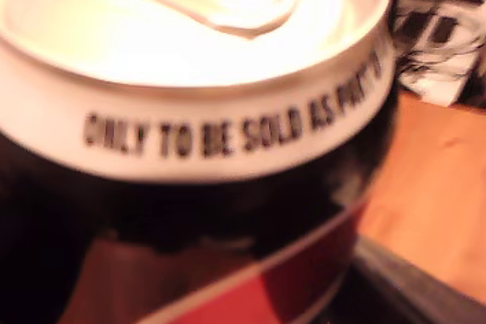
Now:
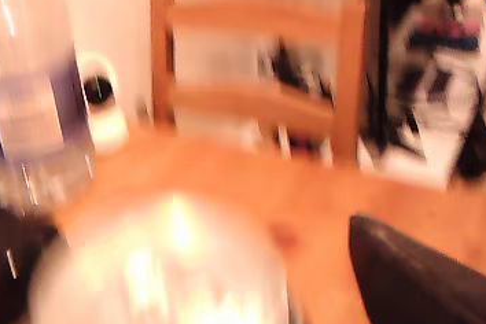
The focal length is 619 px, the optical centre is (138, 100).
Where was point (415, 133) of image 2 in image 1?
[414, 75]
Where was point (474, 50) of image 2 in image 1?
[480, 1]
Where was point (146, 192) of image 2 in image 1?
hidden
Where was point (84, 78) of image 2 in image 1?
out of view
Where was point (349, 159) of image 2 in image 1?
hidden
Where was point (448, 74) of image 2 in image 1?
[453, 22]
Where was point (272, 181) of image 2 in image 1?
hidden
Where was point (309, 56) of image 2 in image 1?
out of view
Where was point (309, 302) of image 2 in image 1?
hidden
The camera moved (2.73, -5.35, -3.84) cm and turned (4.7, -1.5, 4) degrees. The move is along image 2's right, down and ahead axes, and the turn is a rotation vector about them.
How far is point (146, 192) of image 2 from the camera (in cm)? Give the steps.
Match in image 1: hidden, so can't triangulate
Depth by eye ≈ 75.7 cm
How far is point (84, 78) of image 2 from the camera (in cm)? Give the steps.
Match in image 1: out of view, so can't triangulate
Depth by eye ≈ 83.3 cm
